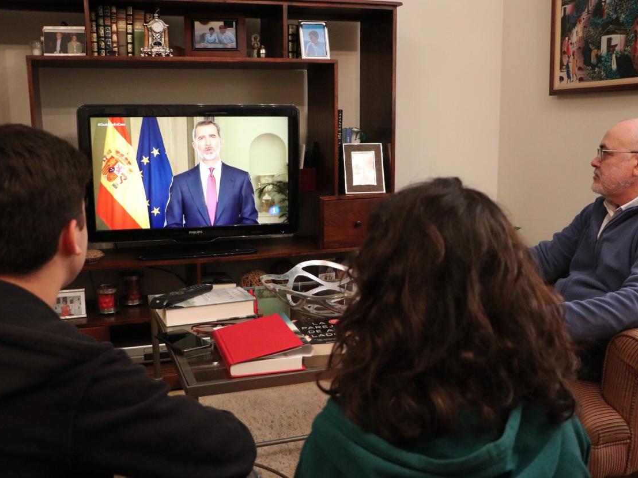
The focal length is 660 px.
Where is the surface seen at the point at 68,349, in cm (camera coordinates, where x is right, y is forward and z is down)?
(-31, 81, 14)

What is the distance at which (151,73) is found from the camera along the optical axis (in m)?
3.18

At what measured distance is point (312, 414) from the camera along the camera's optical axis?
2633 millimetres

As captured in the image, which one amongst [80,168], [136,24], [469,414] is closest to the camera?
[469,414]

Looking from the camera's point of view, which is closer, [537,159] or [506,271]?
[506,271]

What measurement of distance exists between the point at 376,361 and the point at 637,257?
145 cm

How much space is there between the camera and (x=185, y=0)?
2.78m

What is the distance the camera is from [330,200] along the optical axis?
3.07 metres

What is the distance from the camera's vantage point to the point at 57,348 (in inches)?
31.7

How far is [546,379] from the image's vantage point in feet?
2.71

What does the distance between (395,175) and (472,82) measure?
728 mm

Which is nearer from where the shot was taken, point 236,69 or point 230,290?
point 230,290

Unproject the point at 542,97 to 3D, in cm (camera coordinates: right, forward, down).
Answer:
(116, 341, -73)

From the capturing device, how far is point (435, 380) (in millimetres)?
796

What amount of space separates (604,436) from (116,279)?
2.36 meters

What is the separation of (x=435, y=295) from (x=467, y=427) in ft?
0.53

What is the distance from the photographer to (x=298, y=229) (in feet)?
11.4

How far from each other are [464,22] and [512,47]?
0.30 m

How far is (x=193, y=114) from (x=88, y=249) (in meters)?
0.80

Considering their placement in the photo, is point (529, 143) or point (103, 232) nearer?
point (103, 232)

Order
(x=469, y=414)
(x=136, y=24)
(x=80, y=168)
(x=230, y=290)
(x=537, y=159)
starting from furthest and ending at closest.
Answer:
(x=537, y=159) > (x=136, y=24) > (x=230, y=290) > (x=80, y=168) > (x=469, y=414)

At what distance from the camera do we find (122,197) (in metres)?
2.94

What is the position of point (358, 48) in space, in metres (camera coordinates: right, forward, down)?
(0.21, 3.46, -1.00)
